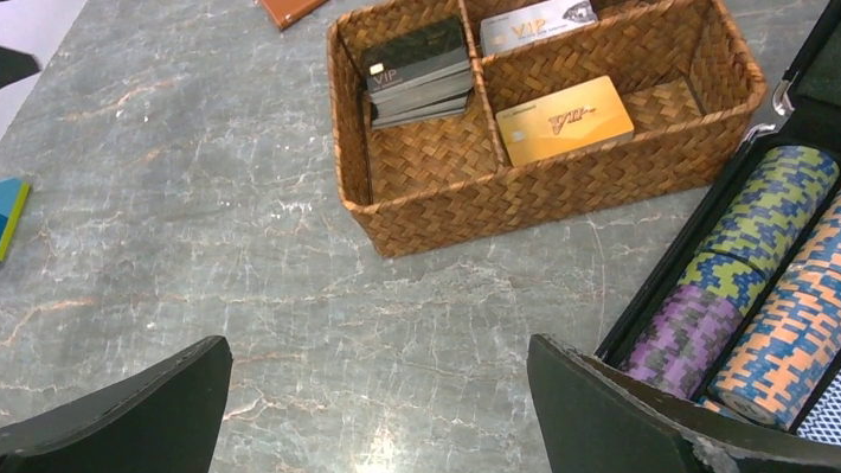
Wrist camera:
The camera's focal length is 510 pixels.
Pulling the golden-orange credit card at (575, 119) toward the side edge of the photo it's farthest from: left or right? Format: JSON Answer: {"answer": "left"}
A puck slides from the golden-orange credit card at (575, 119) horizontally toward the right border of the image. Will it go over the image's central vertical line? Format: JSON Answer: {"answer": "no"}
